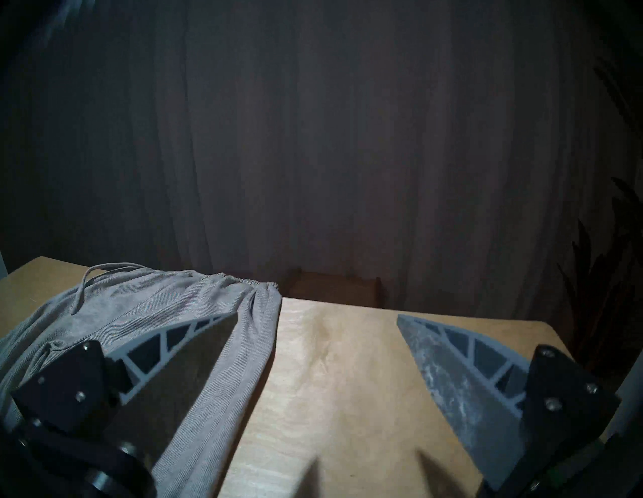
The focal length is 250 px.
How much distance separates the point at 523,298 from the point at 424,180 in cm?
65.4

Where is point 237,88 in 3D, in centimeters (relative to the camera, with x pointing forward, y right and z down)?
(86.9, -30.8, -60.6)

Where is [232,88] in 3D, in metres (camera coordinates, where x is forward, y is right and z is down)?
(0.873, -0.330, -0.608)

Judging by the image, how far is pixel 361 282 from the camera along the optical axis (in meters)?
1.109

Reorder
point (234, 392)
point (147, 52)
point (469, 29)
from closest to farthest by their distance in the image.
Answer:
point (234, 392) → point (469, 29) → point (147, 52)

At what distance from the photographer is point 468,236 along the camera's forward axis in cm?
86.8

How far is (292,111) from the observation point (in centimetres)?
86.5

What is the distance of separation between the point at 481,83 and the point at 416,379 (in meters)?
0.892

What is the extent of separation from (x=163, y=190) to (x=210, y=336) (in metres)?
1.265

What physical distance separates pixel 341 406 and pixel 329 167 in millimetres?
827

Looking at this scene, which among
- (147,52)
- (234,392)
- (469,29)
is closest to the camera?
(234,392)

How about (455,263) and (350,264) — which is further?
(350,264)

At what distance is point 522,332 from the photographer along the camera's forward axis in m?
0.296

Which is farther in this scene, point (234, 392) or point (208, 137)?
point (208, 137)

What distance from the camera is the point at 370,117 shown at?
811mm

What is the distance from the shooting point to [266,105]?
0.875 m

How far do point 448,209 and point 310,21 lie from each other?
82.1cm

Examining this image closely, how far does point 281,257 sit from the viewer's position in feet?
3.715

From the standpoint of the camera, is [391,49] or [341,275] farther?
[341,275]

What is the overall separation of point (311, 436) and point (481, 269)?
3.144 feet

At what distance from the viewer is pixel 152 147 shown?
102.2 centimetres

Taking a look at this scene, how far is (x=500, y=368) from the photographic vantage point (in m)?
0.062

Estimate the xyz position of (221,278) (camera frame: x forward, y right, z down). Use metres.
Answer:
(0.395, -0.158, 0.053)
